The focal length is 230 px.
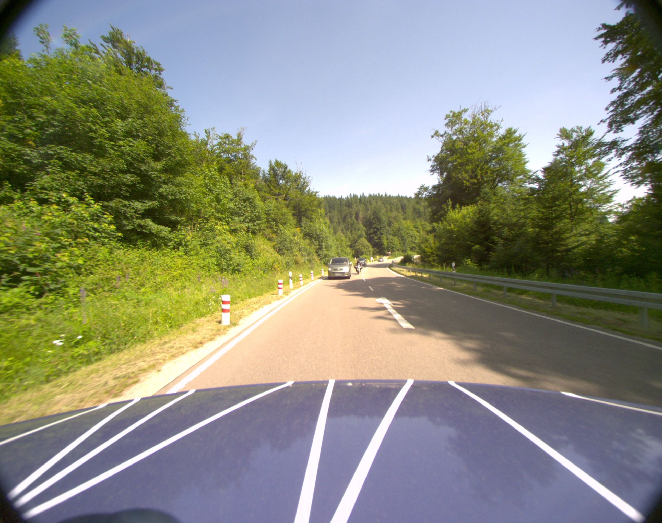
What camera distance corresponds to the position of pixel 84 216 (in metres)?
8.64

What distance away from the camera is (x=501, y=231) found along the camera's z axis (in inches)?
766

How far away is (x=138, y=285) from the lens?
8.76 meters

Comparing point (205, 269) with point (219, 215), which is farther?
point (219, 215)

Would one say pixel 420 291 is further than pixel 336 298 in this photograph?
Yes

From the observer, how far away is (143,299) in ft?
24.3

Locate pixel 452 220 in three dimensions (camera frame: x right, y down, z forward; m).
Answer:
(13.51, -4.85, 26.08)

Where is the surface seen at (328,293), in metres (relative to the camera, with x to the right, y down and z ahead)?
(-0.18, 1.54, 12.02)

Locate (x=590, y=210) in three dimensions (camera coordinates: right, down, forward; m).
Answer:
(34.69, -7.15, 31.24)

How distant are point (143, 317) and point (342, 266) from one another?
16064 millimetres

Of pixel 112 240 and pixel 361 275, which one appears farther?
pixel 361 275

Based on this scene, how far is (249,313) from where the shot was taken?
24.6 ft

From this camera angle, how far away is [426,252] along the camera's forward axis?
35.9 meters

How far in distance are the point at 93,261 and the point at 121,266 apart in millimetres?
1230

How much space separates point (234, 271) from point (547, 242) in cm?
2123

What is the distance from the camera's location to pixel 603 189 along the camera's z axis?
1120 inches

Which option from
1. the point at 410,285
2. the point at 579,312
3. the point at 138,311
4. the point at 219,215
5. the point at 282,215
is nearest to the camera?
the point at 138,311

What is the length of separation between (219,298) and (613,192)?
44.0 m

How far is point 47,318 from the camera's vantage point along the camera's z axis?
4423mm

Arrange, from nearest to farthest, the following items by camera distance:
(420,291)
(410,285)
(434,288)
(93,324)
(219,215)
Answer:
(93,324) < (420,291) < (434,288) < (410,285) < (219,215)

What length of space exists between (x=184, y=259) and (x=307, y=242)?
26.5 metres

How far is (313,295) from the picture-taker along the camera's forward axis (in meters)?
11.5

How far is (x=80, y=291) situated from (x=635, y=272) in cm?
2332
